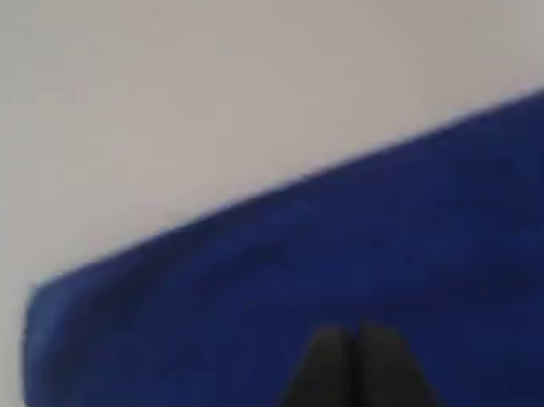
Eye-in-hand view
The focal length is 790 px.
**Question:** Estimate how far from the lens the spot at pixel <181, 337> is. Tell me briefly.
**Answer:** 272 mm.

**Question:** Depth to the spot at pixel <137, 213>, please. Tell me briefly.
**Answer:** Estimated at 287 mm.

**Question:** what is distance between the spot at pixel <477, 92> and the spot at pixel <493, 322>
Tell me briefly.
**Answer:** That's roughly 92 mm.

